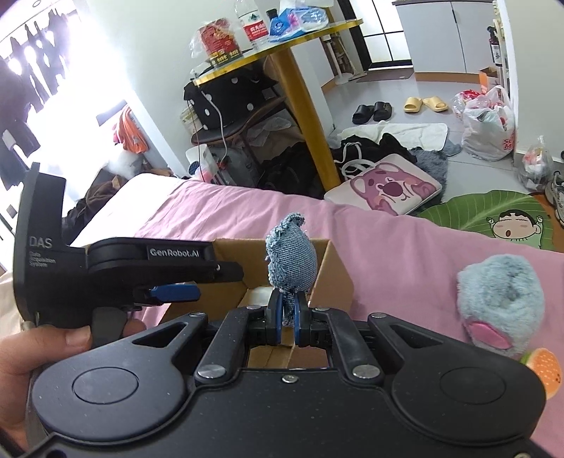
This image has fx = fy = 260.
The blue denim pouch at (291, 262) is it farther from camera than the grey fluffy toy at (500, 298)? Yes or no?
No.
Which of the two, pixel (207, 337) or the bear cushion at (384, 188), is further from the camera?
The bear cushion at (384, 188).
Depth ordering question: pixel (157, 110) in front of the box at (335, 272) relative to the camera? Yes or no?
No.
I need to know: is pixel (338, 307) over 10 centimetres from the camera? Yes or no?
Yes.
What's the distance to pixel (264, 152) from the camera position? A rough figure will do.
Around 142 centimetres.
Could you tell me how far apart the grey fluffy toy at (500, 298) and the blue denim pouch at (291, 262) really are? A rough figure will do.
Around 18 centimetres.
